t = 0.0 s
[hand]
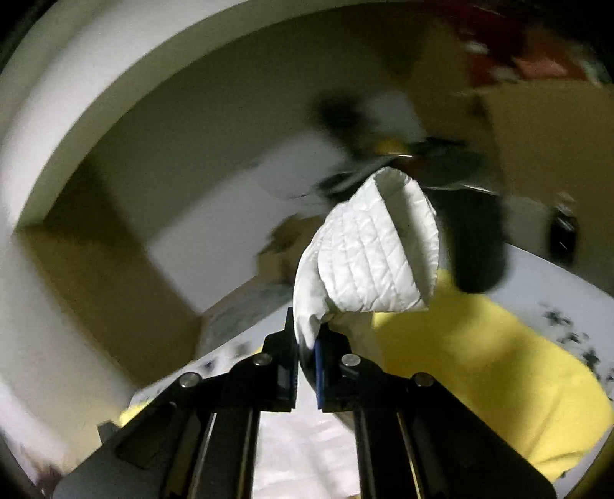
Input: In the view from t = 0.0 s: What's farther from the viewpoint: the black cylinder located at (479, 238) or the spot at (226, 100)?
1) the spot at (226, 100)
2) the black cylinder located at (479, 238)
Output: 1
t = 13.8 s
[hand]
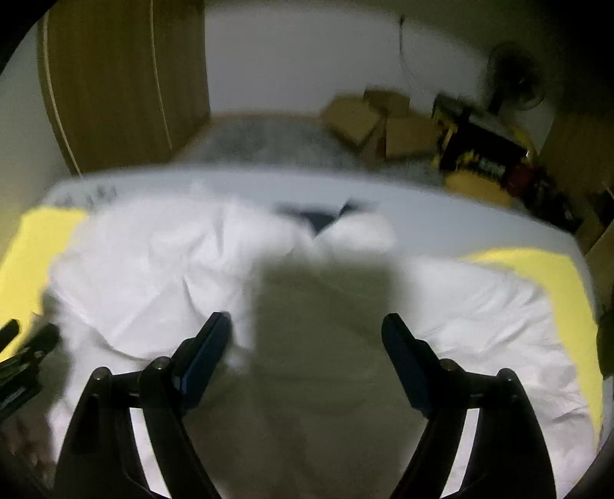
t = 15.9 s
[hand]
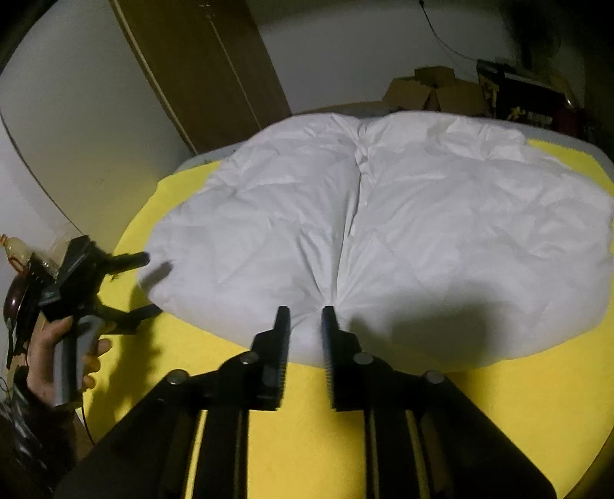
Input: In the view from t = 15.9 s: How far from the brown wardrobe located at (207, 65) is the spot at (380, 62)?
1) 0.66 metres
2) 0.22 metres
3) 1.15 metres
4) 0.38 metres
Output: 3
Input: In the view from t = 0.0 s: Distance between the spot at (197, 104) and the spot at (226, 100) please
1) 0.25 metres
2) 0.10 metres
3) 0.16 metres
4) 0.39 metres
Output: 1
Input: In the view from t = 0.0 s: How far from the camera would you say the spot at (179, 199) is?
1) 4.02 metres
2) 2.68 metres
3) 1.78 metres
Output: 3
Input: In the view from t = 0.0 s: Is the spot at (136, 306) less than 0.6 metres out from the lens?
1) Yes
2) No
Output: 2
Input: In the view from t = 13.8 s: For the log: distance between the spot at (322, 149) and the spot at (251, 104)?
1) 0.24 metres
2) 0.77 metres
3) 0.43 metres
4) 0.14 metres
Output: 2
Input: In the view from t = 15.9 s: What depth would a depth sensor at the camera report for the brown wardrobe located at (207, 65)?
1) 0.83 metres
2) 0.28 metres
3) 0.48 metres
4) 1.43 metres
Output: 1
